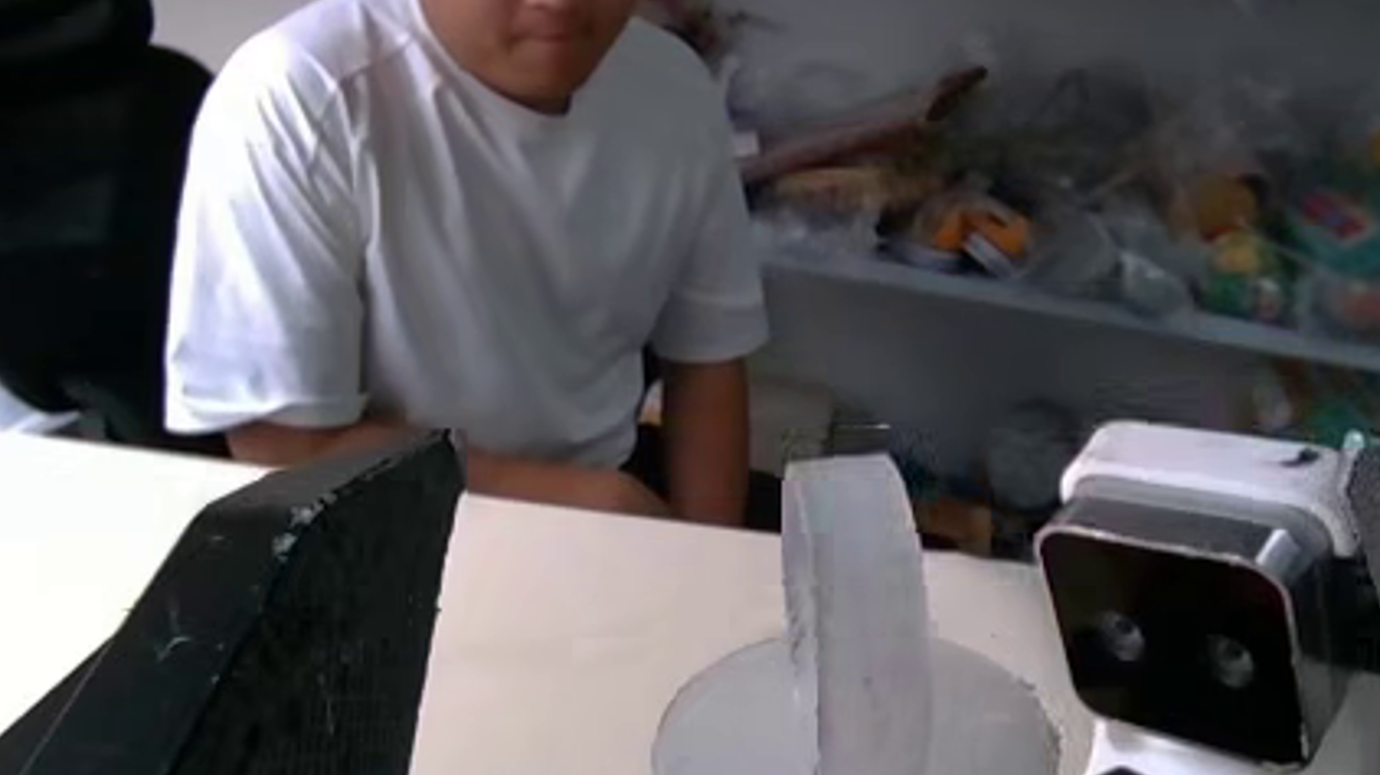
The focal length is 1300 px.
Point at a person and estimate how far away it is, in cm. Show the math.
Position in the image: (469, 214)
Edges: (232, 58), (723, 116)
Size in pixels = √((723 - 232)² + (116 - 58)²) = 494 px
Physical size ≈ 36.5 cm
Depth = focal length · physical size / size in pixels = 1300 · 36.5 / 494 = 96.1 cm
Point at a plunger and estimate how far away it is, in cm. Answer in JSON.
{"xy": [861, 626], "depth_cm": 9.7}
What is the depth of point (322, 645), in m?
0.07
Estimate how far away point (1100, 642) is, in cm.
20.3
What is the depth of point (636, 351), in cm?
107.3
